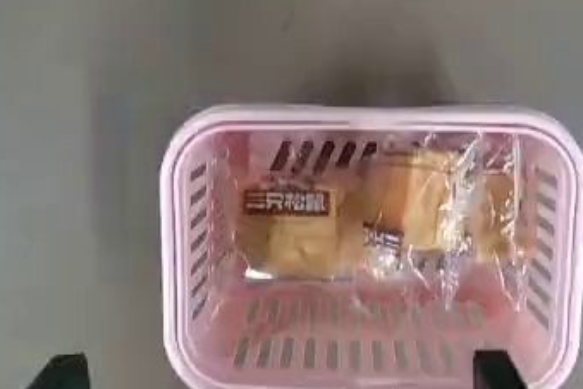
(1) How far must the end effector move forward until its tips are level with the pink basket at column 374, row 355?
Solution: Around 32.6 centimetres to go.
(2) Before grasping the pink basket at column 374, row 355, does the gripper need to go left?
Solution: nope
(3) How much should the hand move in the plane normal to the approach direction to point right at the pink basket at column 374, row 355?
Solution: Shift 4.5 centimetres to the right and 15.8 centimetres down.
